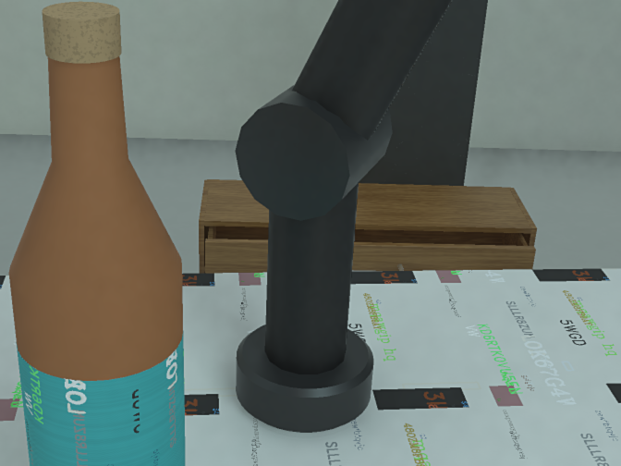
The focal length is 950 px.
The estimated depth of the bottle at 96,274 from the camera is 0.392 metres.
The spot at 56,138 appears at a camera distance of 0.387 metres.
Of the spot at 277,177 and the spot at 40,179, the lower depth value goes to the spot at 277,177.
Between the spot at 159,200 and the spot at 505,223, the one closer to the camera is the spot at 505,223.
Looking through the camera, the spot at 419,195 is about 1.776 metres away.
Measured point to point, the bottle at 96,274 and the spot at 277,177 are 0.179 metres apart.
